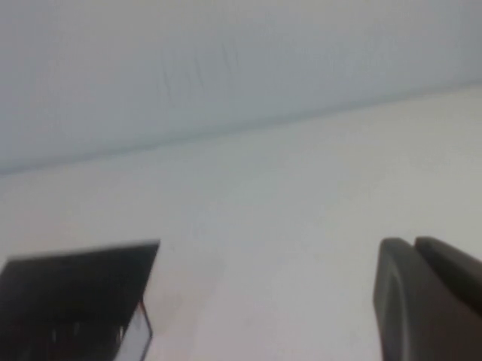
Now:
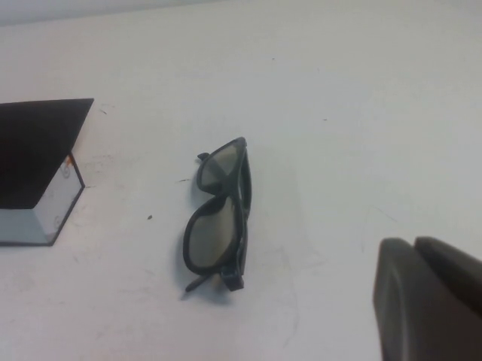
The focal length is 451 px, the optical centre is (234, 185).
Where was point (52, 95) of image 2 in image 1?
[123, 242]
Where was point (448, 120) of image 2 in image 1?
out of view
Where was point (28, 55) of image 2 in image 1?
[102, 204]
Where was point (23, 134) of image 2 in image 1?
[100, 287]
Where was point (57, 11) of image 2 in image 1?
[126, 163]
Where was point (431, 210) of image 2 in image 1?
out of view
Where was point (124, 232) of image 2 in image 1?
out of view
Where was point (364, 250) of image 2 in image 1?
out of view
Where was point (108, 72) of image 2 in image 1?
[171, 217]
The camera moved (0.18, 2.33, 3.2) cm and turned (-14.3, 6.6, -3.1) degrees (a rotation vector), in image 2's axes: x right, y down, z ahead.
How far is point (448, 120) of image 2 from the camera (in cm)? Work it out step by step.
In image 1: out of view, so can't triangulate
Depth ~ 41.2 cm
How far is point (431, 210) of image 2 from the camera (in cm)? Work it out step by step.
In image 1: out of view, so can't triangulate
Depth ~ 32.6 cm
